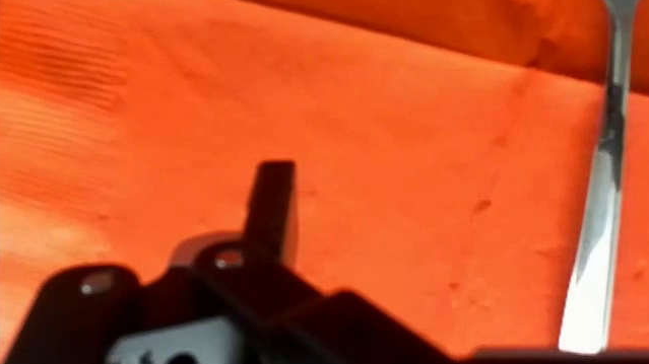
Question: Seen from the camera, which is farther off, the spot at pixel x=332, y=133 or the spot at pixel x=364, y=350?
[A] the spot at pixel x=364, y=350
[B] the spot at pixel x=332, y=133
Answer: [B]

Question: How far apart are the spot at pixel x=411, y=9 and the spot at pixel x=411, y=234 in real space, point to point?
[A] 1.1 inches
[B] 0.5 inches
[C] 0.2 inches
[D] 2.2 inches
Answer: [D]

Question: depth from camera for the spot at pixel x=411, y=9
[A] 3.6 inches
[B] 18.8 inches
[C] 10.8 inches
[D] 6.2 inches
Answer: [D]

